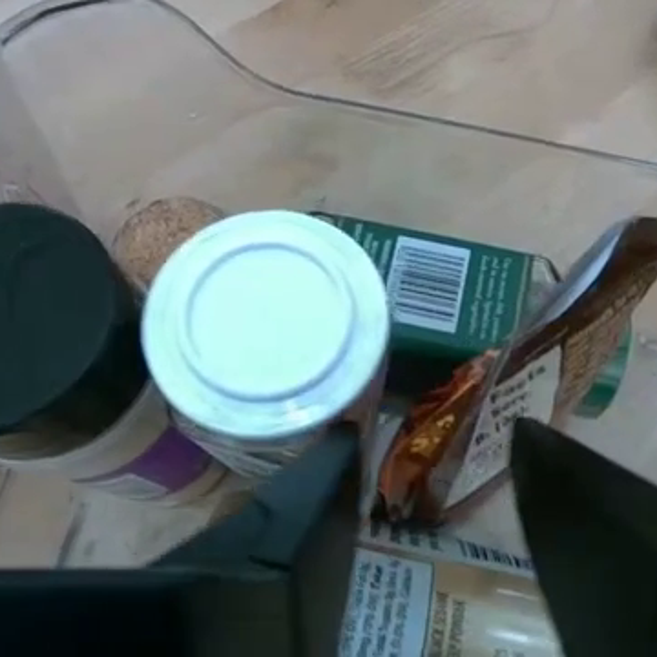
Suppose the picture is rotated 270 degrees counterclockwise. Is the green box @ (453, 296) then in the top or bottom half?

bottom

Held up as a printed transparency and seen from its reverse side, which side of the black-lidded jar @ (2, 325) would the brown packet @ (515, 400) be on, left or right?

left

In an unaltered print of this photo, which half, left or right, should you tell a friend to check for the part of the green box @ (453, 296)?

right

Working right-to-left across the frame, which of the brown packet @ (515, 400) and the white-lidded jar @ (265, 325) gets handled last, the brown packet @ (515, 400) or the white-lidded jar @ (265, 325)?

the white-lidded jar

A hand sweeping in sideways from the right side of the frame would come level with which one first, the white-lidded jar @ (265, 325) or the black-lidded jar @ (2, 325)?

the white-lidded jar

